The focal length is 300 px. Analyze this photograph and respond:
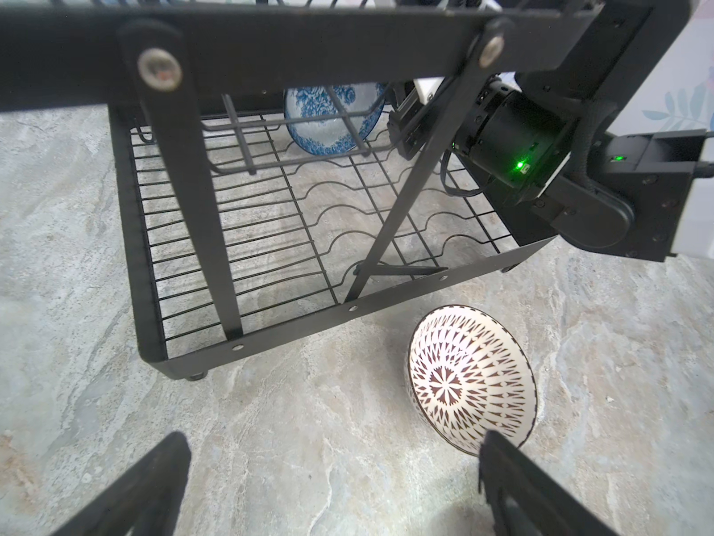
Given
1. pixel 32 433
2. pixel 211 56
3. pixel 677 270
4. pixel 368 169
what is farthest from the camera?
pixel 677 270

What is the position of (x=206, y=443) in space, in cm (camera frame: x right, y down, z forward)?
(-12.1, 13.1, 22.8)

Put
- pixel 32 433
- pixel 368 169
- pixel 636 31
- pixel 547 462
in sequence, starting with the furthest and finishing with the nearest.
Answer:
pixel 368 169 > pixel 547 462 > pixel 32 433 > pixel 636 31

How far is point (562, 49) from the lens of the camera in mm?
122

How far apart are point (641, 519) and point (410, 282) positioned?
303 mm

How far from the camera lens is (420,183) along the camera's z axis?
14.9cm

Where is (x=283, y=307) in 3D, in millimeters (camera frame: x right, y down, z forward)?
(-74, 37, 294)

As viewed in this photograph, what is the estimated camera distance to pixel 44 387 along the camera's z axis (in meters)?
0.215

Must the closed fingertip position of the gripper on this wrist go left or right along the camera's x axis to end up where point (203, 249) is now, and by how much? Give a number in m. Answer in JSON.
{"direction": "left", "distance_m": 0.055}

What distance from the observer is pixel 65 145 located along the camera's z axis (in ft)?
1.029

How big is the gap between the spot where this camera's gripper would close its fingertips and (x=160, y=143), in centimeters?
9.6

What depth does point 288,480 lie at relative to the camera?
0.232m

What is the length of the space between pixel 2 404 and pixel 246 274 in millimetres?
202

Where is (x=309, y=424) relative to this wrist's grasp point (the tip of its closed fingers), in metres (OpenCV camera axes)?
(-0.034, 0.074, 0.163)

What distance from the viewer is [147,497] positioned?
6.8 cm

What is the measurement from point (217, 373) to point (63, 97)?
0.236 metres

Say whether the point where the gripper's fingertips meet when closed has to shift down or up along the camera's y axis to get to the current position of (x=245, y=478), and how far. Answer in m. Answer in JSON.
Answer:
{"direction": "down", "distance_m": 0.101}

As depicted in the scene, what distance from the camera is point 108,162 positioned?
0.319 m

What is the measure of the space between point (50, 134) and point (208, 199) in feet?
1.263

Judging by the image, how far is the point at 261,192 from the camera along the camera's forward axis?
346 millimetres

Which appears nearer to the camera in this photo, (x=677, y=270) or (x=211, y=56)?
(x=211, y=56)

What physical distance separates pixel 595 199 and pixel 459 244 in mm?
185

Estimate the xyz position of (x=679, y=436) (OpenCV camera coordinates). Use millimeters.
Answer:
(351, 171, 351)

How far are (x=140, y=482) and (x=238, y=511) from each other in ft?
0.643

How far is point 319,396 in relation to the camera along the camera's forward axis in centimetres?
26.8
